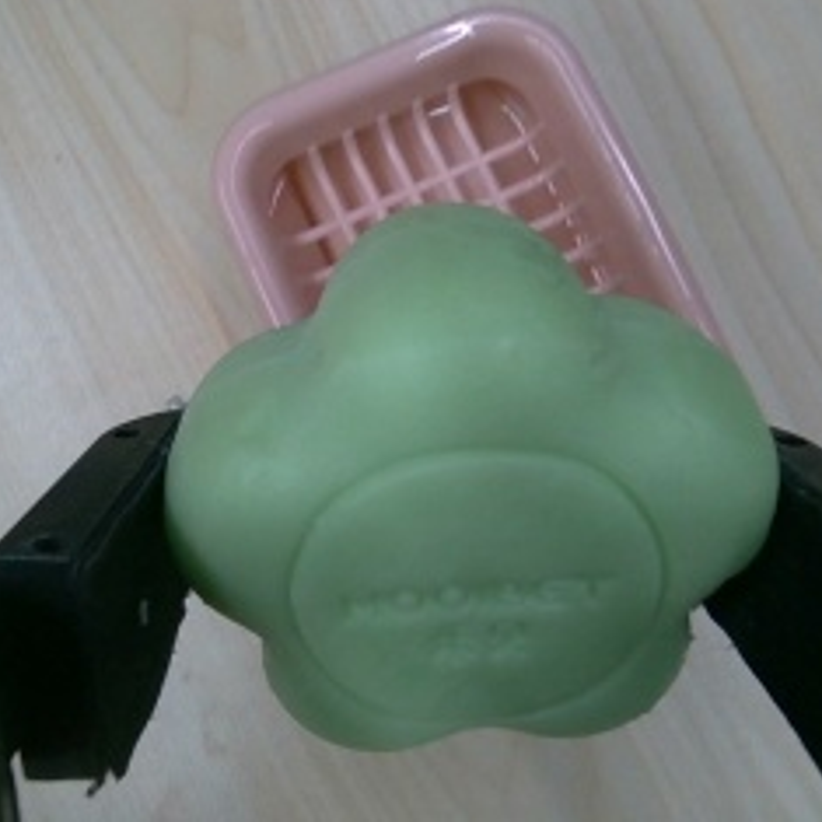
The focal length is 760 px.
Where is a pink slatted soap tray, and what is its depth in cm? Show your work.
Location: (330, 148)
Endpoints: (218, 159), (638, 179)
Size in pixels = sqrt((638 - 218)^2 + (179 - 159)^2) = 420 px
True size: about 8.8 cm
Distance = focal length * true size / size in pixels = 760 * 8.8 / 420 = 15.9 cm
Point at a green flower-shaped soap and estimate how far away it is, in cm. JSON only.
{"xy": [466, 508], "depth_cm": 6.7}
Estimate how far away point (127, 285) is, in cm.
18.8
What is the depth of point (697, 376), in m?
0.073
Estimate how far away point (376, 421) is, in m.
0.065
